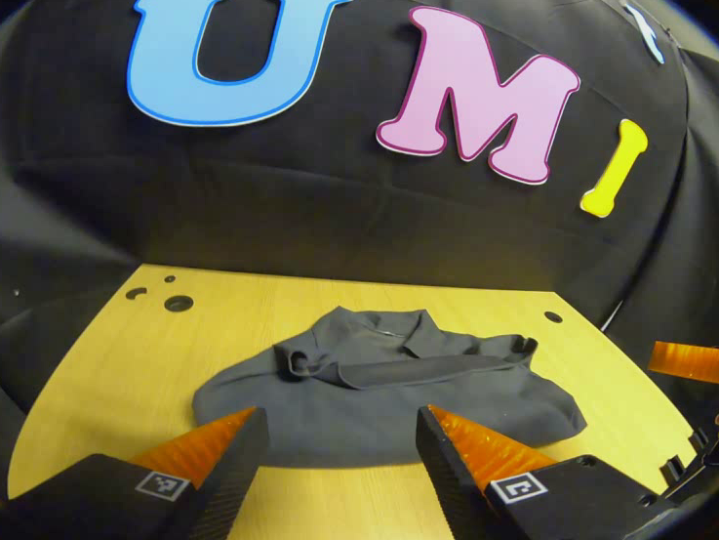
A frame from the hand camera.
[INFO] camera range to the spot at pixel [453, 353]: 48.3 centimeters
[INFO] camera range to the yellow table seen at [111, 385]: 27.4 centimeters
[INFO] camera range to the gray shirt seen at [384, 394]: 35.6 centimeters
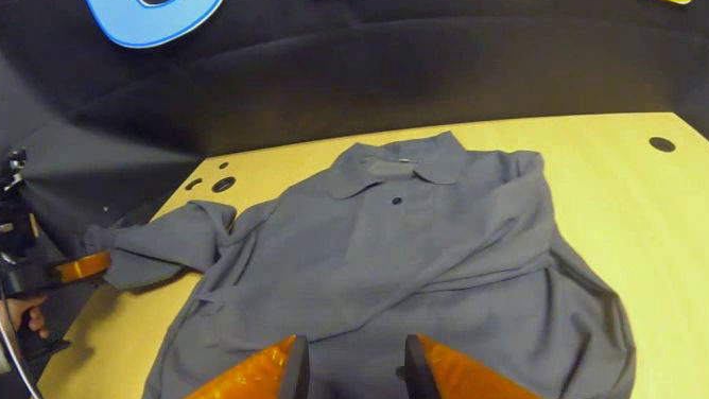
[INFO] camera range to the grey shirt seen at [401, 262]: 36.7 centimeters
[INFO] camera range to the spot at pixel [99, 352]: 36.1 centimeters
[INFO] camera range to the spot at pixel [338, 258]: 42.3 centimeters
